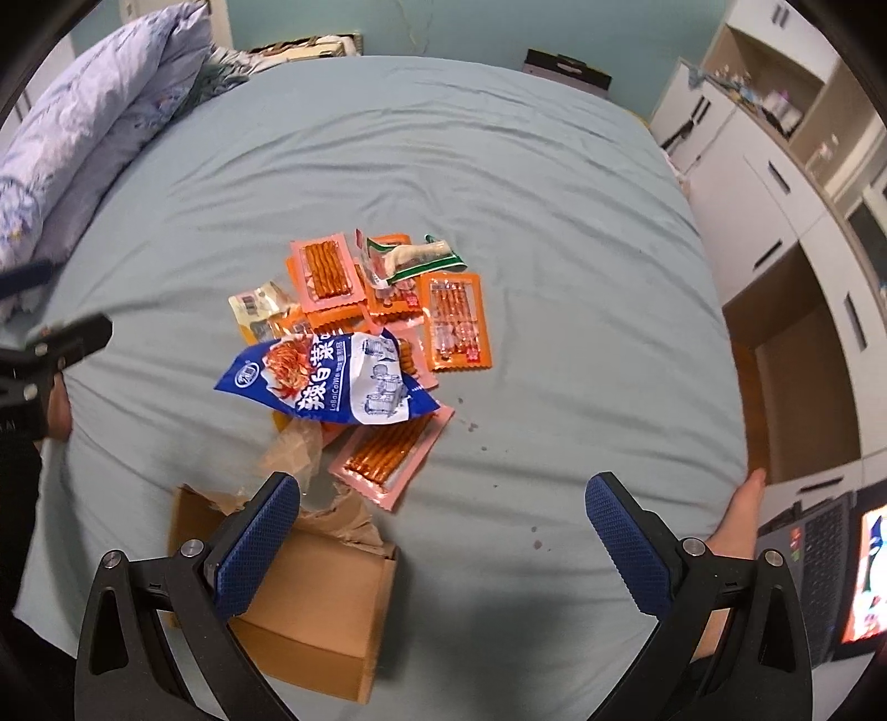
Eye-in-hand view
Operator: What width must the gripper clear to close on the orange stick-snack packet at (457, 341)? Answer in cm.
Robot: Somewhere near 6.6 centimeters.
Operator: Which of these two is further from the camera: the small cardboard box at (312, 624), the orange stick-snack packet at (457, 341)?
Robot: The orange stick-snack packet, I'd say.
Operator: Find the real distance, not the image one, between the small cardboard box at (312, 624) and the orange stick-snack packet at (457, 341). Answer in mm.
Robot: Around 320 millimeters, point to point.
